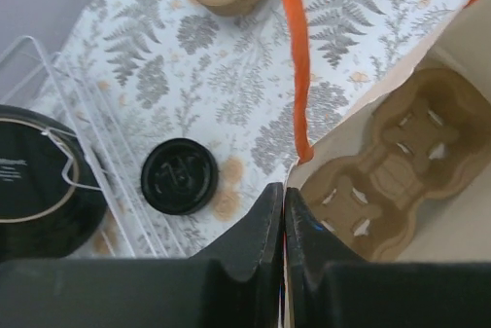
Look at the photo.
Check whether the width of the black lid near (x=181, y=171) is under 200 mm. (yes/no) yes
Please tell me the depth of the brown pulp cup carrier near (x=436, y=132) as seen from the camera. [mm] 369
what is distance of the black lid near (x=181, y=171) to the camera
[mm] 455
